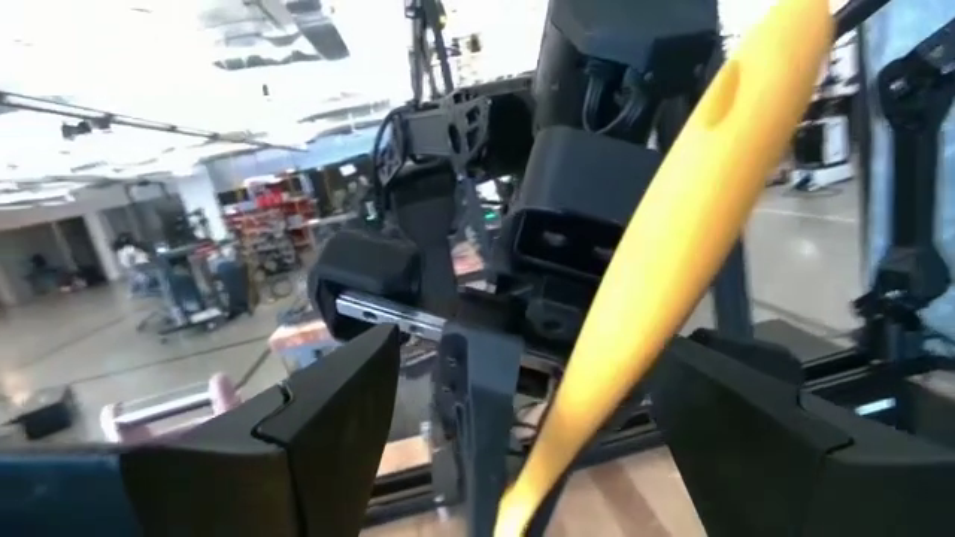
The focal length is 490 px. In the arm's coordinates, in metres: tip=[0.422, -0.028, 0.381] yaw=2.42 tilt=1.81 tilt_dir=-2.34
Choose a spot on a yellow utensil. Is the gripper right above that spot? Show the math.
Yellow utensil: at (657, 254)
Where the gripper would land: (543, 439)
Gap right in the picture ≈ 0.024 m
Gap up in the picture ≈ -0.031 m, ignoring height (the point only appears above the landing spot because of the viewpoint)
Picture right, in the arm's axes = (cos(yaw), sin(yaw)) = (cos(2.42), sin(2.42)) = (-0.751, 0.661)
Picture up, in the arm's axes = (-sin(yaw), cos(yaw)) = (-0.661, -0.751)
Move = gap right × picture right + gap up × picture up = 0.024 × (-0.751, 0.661) + (-0.031) × (-0.661, -0.751) = (0.002, 0.039) m
Goal = tip + move = (0.422, -0.028) + (0.002, 0.039) = (0.424, 0.011) m
Distance to move = √(0.002² + 0.039²) = 0.039 m
Lined up (within 0.02 m)? 0.039 ≥ 0.02, so no
